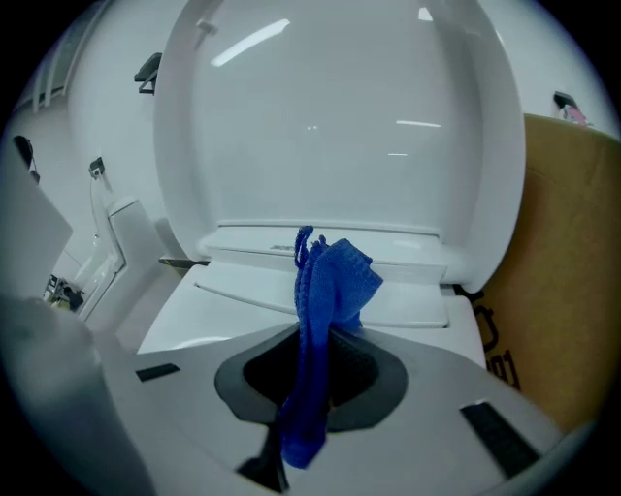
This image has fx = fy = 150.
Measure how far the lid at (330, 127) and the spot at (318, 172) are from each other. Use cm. Around 4.9 cm
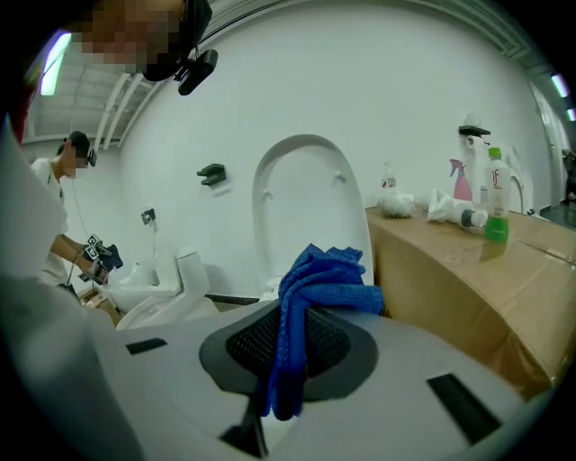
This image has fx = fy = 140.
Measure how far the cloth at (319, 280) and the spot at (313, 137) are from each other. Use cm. Around 46.8 cm
